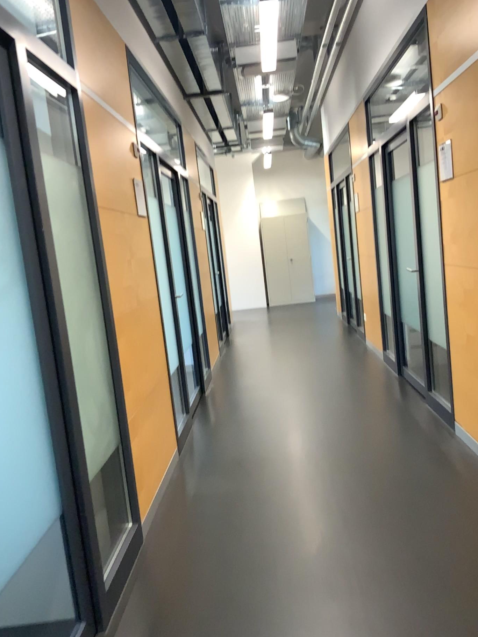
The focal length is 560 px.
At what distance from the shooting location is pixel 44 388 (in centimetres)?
186

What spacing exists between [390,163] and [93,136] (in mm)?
2792

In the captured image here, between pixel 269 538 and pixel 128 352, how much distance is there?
1.11 m

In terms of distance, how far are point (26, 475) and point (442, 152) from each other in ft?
8.63

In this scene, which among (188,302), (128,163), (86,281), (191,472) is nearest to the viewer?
(86,281)

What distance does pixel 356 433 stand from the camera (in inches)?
149

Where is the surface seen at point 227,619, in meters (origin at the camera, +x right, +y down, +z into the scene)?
(-0.04, 1.09, 2.03)

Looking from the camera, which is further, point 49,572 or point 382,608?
point 49,572

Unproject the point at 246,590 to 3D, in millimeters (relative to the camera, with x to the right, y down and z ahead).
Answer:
(28, 1059, 2187)

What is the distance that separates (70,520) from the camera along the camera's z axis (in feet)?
6.36

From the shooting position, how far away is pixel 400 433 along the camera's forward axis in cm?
372

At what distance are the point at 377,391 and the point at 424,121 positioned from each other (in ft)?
7.19

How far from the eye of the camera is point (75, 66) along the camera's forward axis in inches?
95.4

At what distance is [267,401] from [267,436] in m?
0.81

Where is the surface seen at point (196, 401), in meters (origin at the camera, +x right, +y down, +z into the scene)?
(-0.35, 0.69, 4.66)

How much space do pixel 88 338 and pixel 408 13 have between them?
3183mm

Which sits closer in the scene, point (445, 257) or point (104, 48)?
point (104, 48)

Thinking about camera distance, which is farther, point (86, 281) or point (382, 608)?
point (86, 281)

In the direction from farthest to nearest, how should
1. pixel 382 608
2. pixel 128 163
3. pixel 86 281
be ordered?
pixel 128 163 → pixel 86 281 → pixel 382 608

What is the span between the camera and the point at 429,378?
450 centimetres

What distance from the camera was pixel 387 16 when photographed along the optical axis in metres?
4.14

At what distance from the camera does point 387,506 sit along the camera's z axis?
2.73 meters

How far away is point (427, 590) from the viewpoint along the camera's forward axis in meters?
2.07
